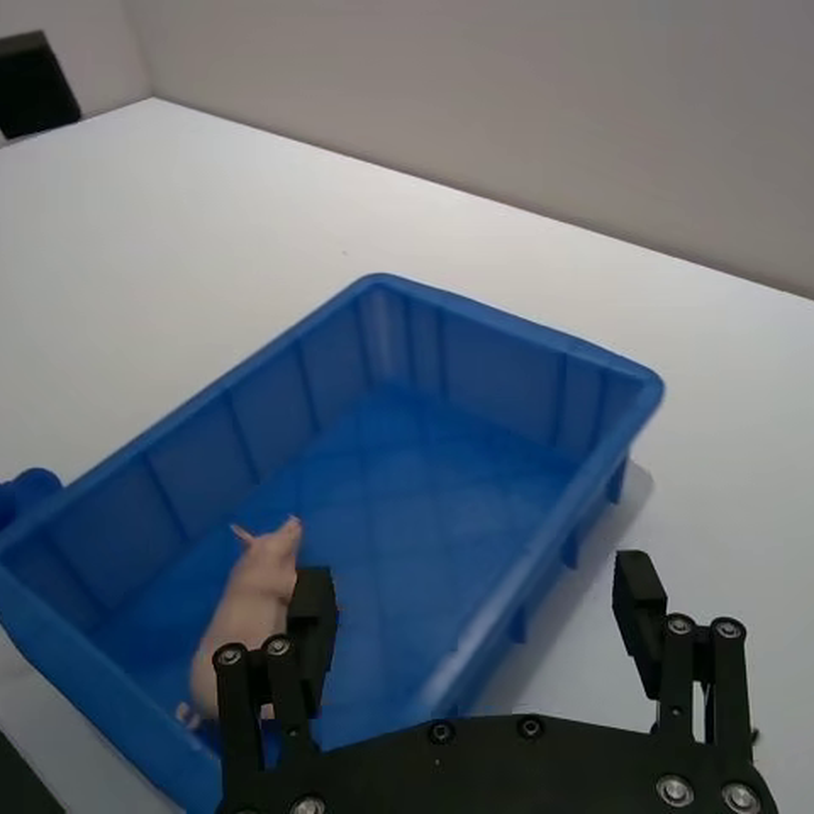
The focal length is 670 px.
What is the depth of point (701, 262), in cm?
51.9
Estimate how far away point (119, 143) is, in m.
0.70
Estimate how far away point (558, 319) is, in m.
0.46
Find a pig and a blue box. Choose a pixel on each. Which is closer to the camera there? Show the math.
Pig: at (251, 609), depth ≈ 26.7 cm
Blue box: at (445, 436), depth ≈ 38.0 cm
Depths: 26.7 < 38.0
Closer: pig
